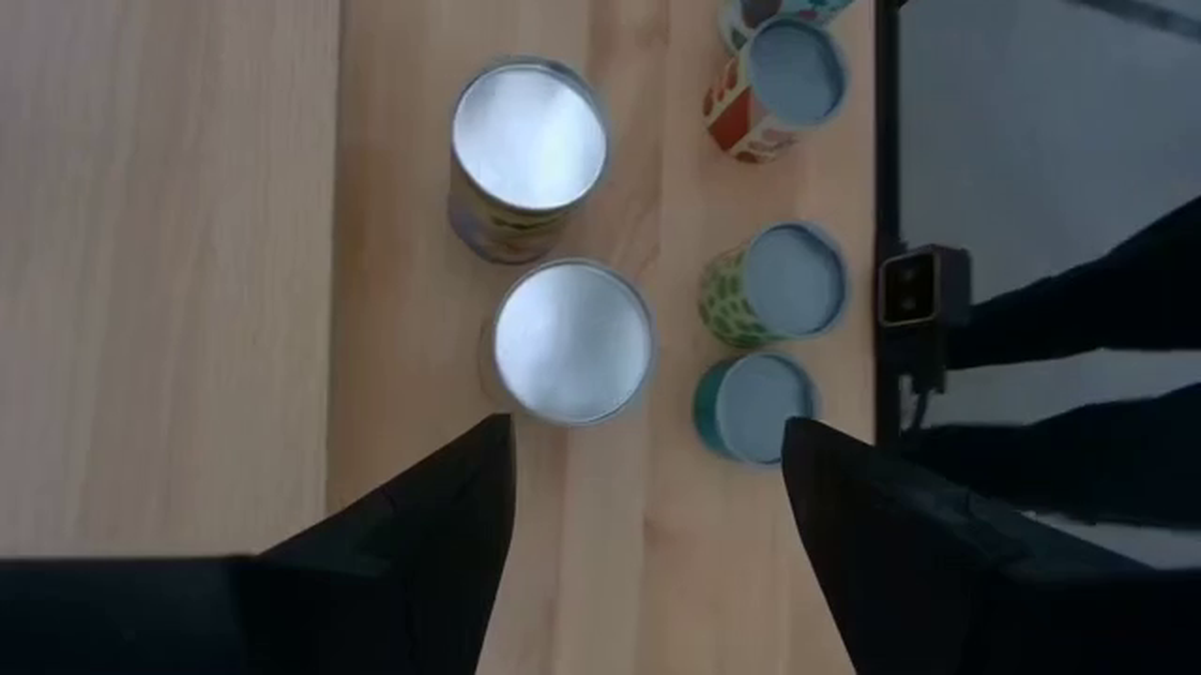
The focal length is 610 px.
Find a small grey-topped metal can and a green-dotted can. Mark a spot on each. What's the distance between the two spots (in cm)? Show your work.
Small grey-topped metal can: at (569, 340), depth ≈ 24.5 cm
Green-dotted can: at (774, 282), depth ≈ 32.0 cm
Difference across the image ≈ 10.8 cm
Depth difference = 32.0 - 24.5 = 7.5 cm
Total distance = √(difference across the image² + depth difference²) = √(10.8² + 7.5²) = 13.1 cm
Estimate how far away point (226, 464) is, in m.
0.166
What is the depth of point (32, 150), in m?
0.161
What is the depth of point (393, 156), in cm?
32.6
